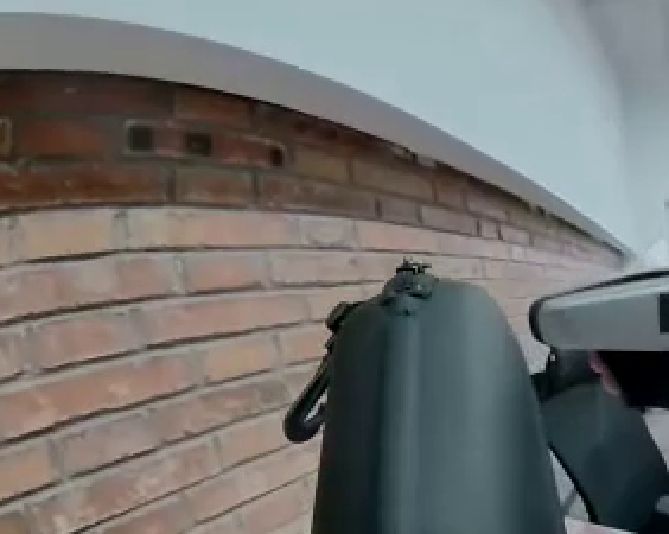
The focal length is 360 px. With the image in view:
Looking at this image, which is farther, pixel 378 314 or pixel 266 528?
pixel 266 528

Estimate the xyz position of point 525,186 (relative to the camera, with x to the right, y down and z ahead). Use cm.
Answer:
(51.1, -25.2, 93.7)

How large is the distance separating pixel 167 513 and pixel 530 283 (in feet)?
3.845

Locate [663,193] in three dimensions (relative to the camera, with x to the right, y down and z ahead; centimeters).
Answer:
(266.1, -84.8, 233.3)

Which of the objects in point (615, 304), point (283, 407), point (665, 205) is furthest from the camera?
point (665, 205)

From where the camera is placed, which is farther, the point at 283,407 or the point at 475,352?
the point at 283,407

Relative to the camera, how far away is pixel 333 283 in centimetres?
61.6

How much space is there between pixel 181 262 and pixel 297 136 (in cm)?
27.5

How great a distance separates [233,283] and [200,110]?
0.244 meters

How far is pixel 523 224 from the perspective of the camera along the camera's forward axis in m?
1.127

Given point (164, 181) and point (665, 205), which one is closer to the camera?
point (164, 181)

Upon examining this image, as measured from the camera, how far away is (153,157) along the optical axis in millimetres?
476

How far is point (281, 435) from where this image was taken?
0.507 meters

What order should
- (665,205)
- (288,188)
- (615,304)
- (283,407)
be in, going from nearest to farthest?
(615,304) < (283,407) < (288,188) < (665,205)

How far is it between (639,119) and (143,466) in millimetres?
3501

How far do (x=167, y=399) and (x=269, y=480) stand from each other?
18.8 cm

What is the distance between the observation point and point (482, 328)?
9.7cm

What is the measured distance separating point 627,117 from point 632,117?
1.51 inches

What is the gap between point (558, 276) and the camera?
4.290 ft

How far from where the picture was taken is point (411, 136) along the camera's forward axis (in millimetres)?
676

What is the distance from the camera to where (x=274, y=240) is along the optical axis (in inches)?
22.21

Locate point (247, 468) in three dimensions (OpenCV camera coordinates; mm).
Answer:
(-136, 271, 465)

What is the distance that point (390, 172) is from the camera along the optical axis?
2.434 feet
